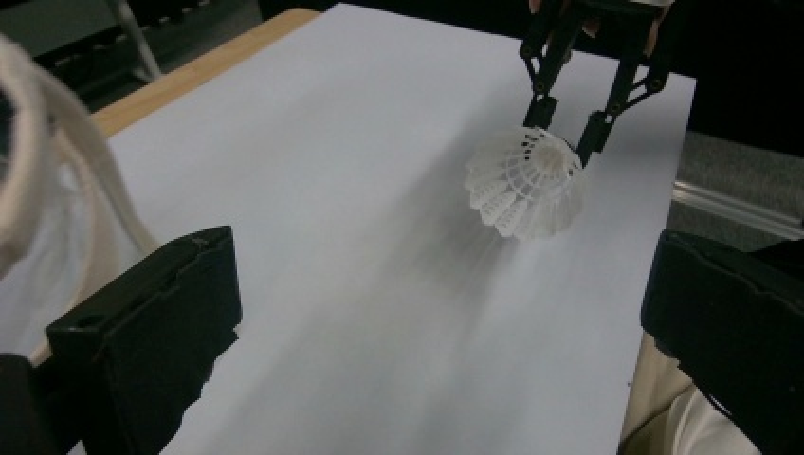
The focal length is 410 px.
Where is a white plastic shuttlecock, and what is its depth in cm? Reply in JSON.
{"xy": [524, 179], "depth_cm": 24.0}
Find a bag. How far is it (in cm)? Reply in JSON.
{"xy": [46, 181], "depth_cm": 10.5}
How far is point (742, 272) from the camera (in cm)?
7.0
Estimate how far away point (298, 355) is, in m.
0.255
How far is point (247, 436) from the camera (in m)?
0.224
